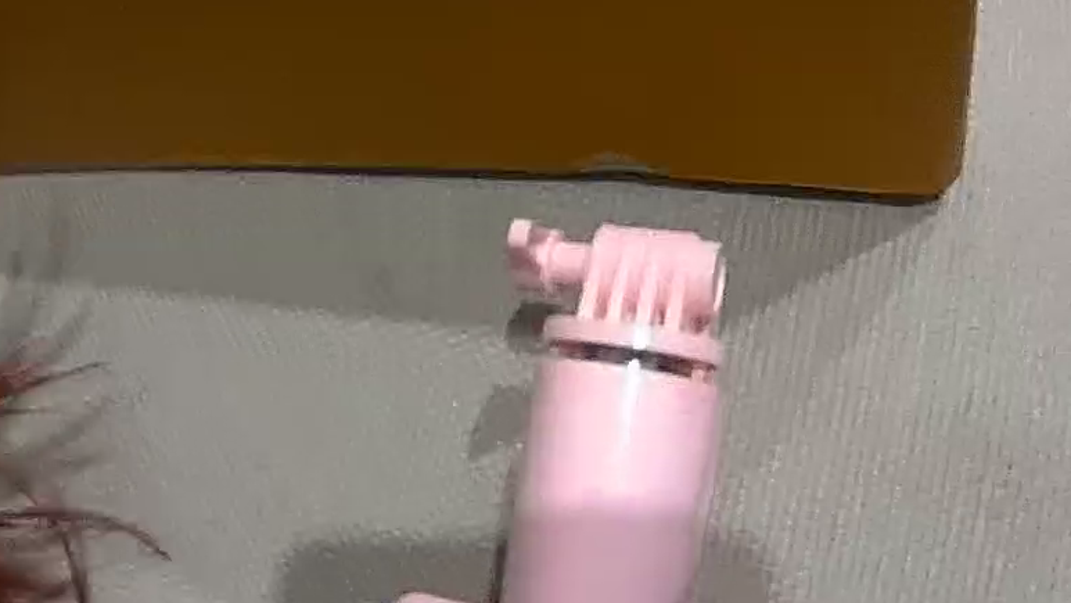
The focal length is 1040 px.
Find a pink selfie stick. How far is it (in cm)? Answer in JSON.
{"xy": [608, 508], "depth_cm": 13.4}
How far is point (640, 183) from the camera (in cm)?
21.0
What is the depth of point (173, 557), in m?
0.210
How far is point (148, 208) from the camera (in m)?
0.249
